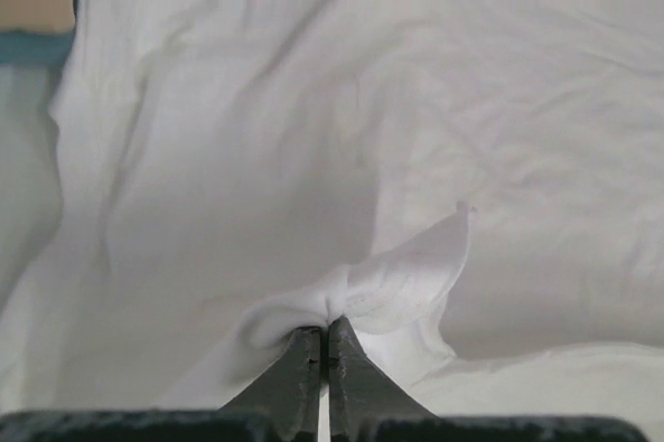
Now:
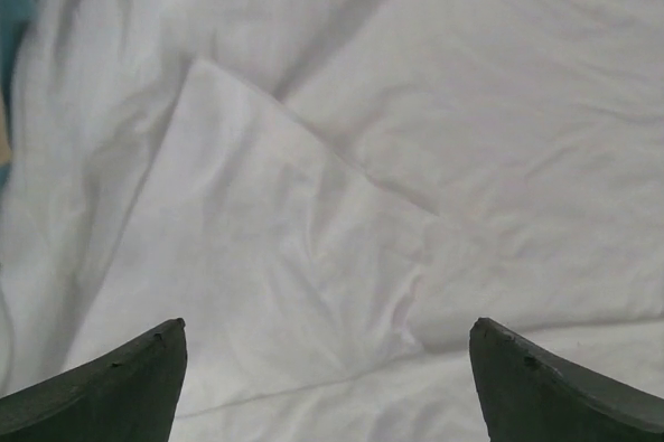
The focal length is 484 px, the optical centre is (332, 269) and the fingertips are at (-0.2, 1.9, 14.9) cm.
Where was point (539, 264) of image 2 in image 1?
[545, 195]
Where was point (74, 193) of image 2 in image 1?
[126, 84]
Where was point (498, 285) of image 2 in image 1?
[504, 211]
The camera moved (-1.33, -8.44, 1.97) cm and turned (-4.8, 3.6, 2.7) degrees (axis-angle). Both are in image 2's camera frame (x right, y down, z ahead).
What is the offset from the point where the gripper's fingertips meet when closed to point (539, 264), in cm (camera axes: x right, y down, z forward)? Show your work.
Same point in image 1: (545, 195)
Lens distortion: small
With the camera's turn undone = (545, 195) rotated by (4.8, -3.6, -2.7) degrees = (508, 146)
Disparity in y = 146 − 264 = -118 px
Pixels from centre = 146 − 269 = -123 px
Depth = (focal length × move down − pixels from centre × move ahead) / disparity = (484 × (-8.44) − (-123) × 1.97) / (-118) = (-4084.96 − (-242.31)) / (-118) = -3842.65 / (-118) = 32.6 cm
Right of the camera = (x − centre x) × depth / focal length = (539 − 332) × 32.6 / 484 = 13.9 cm
Down from the camera = (y − centre y) × depth / focal length = (264 − 269) × 32.6 / 484 = -0.3 cm
Offset = (right, down, depth) − fingertips = (13.9, -0.3, 32.6) − (-0.2, 1.9, 14.9) = (14.1, -2.2, 17.7) cm
Between the fingers? no
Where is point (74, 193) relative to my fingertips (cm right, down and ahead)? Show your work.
Same point in image 1: (126, 84)
Lens distortion: small
With the camera's turn undone = (126, 84) rotated by (4.8, -3.6, -2.7) degrees = (70, 41)
Disparity in y = 41 − 193 = -152 px
Pixels from centre = 41 − 269 = -228 px
Depth = (focal length × move down − pixels from centre × move ahead) / disparity = (484 × (-8.44) − (-228) × 1.97) / (-152) = (-4084.96 − (-449.16)) / (-152) = -3635.8 / (-152) = 23.9 cm
Right of the camera ≈ -12.9 cm
Down from the camera ≈ -3.8 cm
Offset = (right, down, depth) − fingertips = (-12.9, -3.8, 23.9) − (-0.2, 1.9, 14.9) = (-12.7, -5.7, 9.0) cm
Between the fingers? no
